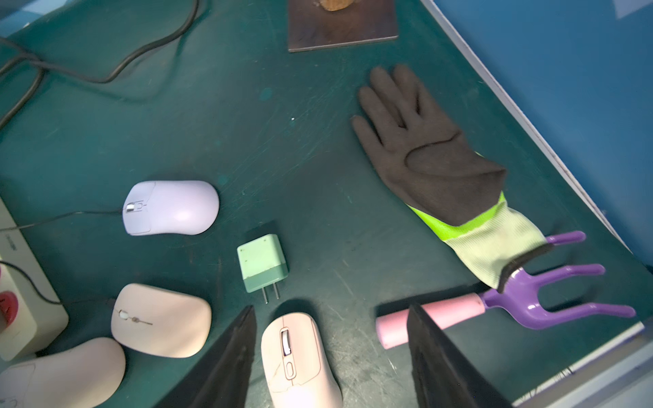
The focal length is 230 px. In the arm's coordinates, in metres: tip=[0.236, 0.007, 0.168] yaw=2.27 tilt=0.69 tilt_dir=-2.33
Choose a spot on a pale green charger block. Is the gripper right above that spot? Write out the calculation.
Pale green charger block: pixel (264, 268)
Spot straight below the gripper: (341, 279)
Offset right in the image ~ -0.079 m
Offset up in the image ~ 0.012 m
Image right, in the arm's axes = (cos(yaw), sin(yaw)) = (cos(2.27), sin(2.27)) = (-0.644, 0.765)
Image up, in the arm's axes = (-sin(yaw), cos(yaw)) = (-0.765, -0.644)
Move = offset right * image right + offset up * image up = -0.079 * (-0.644, 0.765) + 0.012 * (-0.765, -0.644) = (0.042, -0.068) m
Target = tip + move = (0.236, 0.007) + (0.042, -0.068) = (0.278, -0.061) m
Distance to move = sqrt(0.042**2 + (-0.068)**2) = 0.080 m
Lined up (within 0.02 m)? 0.080 >= 0.02, so no
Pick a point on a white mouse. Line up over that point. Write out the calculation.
White mouse: pixel (166, 207)
Spot straight below the gripper: (341, 279)
Offset right in the image ~ -0.190 m
Offset up in the image ~ 0.071 m
Image right, in the arm's axes = (cos(yaw), sin(yaw)) = (cos(2.27), sin(2.27)) = (-0.644, 0.765)
Image up, in the arm's axes = (-sin(yaw), cos(yaw)) = (-0.765, -0.644)
Move = offset right * image right + offset up * image up = -0.190 * (-0.644, 0.765) + 0.071 * (-0.765, -0.644) = (0.068, -0.191) m
Target = tip + move = (0.236, 0.007) + (0.068, -0.191) = (0.304, -0.184) m
Distance to move = sqrt(0.068**2 + (-0.191)**2) = 0.203 m
Lined up already (within 0.02 m)? 0.203 >= 0.02, so no
